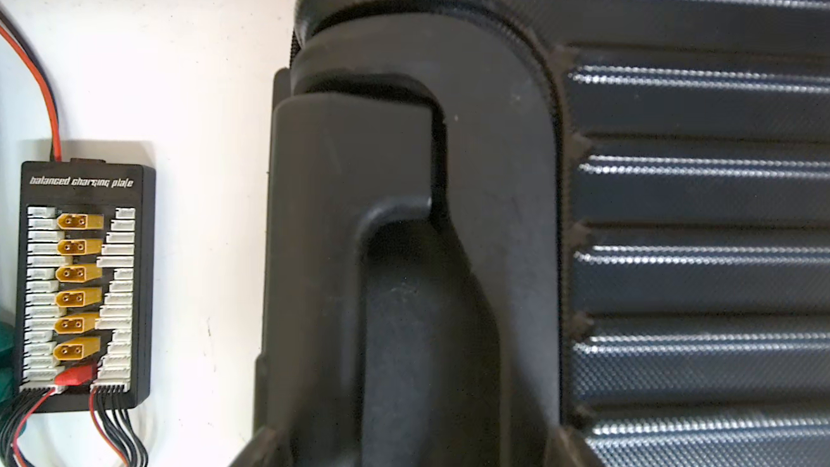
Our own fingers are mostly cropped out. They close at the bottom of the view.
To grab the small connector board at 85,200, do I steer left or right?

From what I can see, left.

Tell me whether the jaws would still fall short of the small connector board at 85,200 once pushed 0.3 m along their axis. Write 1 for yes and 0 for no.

0

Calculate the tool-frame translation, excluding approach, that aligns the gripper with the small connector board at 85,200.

It's 0.200 m left and 0.023 m down.

